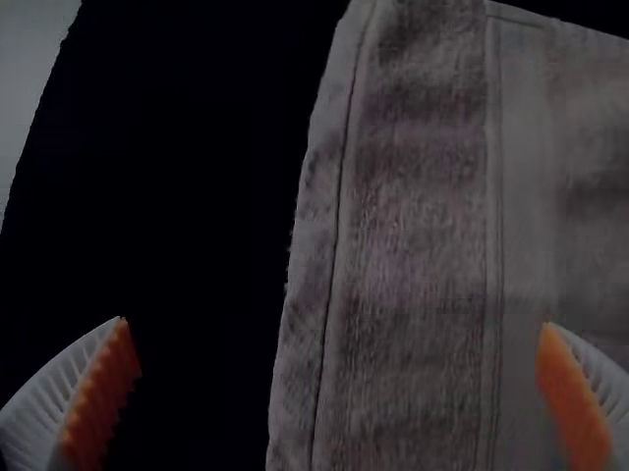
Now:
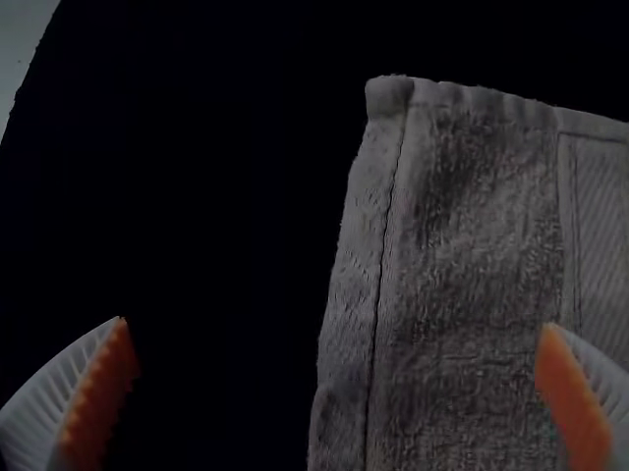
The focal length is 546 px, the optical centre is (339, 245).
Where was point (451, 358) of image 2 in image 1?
[399, 134]
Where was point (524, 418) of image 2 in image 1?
[454, 181]
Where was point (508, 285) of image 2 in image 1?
[442, 95]
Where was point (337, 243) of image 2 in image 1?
[324, 63]
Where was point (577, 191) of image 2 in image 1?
[498, 49]
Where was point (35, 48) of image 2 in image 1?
out of view
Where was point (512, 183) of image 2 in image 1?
[448, 38]
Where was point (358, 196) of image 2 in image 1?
[340, 38]
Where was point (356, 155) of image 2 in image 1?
[340, 17]
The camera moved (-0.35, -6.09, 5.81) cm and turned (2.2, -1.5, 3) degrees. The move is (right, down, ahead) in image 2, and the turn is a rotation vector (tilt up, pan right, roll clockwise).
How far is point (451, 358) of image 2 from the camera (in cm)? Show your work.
In image 1: (399, 134)
Lens distortion: small
Corrected for the turn = (399, 134) rotated by (-2.2, 1.5, -3) degrees = (408, 152)
Parallax in y = 152 - 358 = -206 px
Pixels from centre = 152 - 245 = -93 px
Depth = (focal length * move down - pixels from centre * move ahead) / parallax = (546 * (-6.09) - (-93) * 5.81) / (-206) = (-3325.14 - (-540.33)) / (-206) = -2784.81 / (-206) = 13.5 cm
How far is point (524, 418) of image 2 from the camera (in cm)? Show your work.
In image 1: (454, 181)
Lens distortion: too large to triangulate
Estimated depth ≈ 12.4 cm
